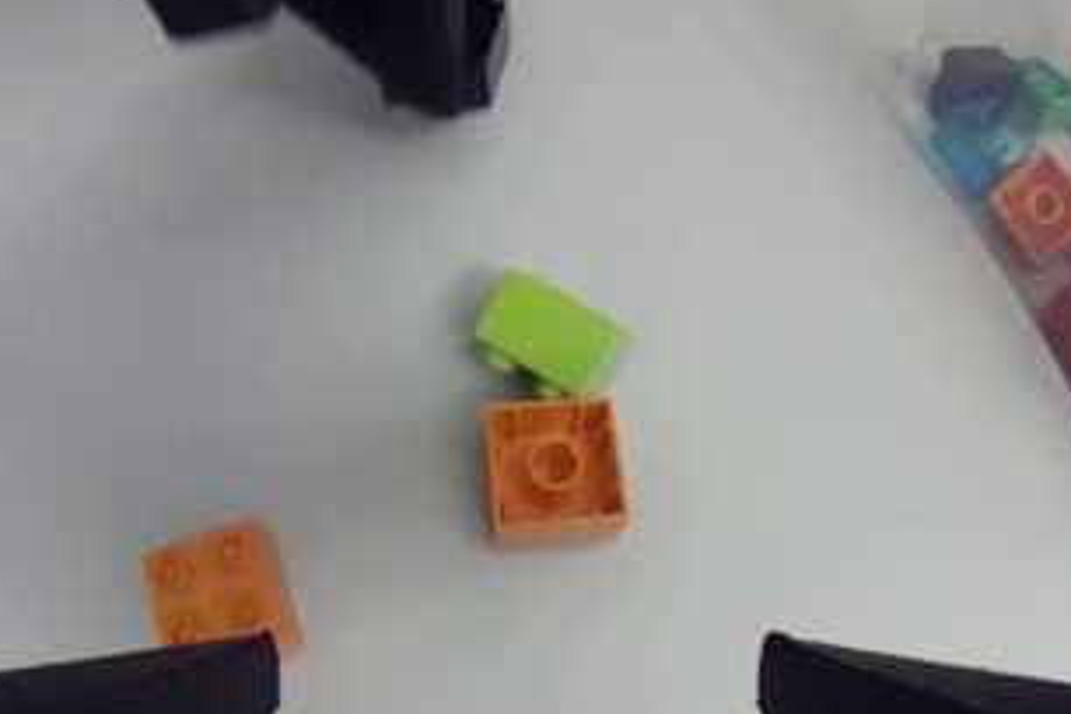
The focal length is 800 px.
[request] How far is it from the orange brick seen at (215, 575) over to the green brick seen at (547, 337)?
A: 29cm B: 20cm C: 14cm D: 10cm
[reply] D: 10cm
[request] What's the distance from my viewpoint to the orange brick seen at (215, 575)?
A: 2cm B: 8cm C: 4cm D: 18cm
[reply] D: 18cm
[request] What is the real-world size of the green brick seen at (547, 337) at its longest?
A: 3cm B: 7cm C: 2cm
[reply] A: 3cm
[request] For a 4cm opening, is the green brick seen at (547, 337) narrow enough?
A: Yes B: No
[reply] A: Yes
